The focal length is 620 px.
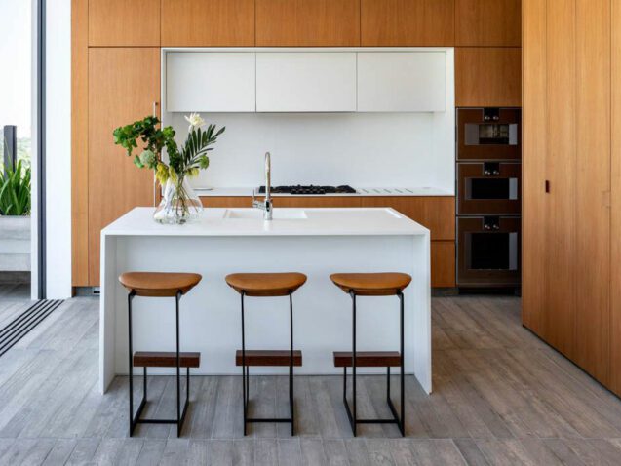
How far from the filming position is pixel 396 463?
2.49m

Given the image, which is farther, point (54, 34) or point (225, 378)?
point (54, 34)

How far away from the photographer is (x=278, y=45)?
5.35 m

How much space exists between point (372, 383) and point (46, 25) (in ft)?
13.4

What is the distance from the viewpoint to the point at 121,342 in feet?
11.2

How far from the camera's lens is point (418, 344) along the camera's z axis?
3.40 meters

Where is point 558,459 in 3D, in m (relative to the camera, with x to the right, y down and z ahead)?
(0.98, 0.90, 2.54)

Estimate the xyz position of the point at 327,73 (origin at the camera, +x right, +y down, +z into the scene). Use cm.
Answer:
(14, -140, 549)

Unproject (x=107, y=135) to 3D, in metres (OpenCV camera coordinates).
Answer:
(-1.74, -0.83, 5.22)

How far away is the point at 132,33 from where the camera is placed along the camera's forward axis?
17.2ft

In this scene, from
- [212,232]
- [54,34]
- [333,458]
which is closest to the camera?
[333,458]

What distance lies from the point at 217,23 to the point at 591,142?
3227 mm

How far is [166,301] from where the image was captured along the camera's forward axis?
3387 millimetres

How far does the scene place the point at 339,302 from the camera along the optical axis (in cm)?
344

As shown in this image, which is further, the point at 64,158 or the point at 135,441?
the point at 64,158

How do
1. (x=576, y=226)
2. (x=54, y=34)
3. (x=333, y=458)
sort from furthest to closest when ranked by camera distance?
(x=54, y=34) > (x=576, y=226) > (x=333, y=458)

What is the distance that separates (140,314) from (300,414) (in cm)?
108

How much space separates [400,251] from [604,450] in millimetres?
1342

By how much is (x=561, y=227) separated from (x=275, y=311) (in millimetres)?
1830

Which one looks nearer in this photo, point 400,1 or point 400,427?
point 400,427

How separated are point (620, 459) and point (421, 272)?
1.20 meters

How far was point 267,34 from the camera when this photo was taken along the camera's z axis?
534cm

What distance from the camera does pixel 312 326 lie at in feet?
11.3
